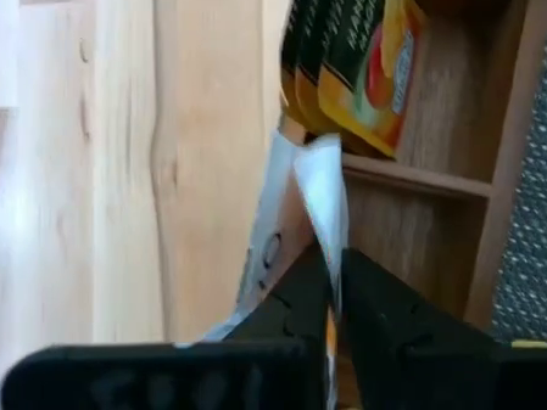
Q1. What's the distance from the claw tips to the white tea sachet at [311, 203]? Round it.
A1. 2 centimeters

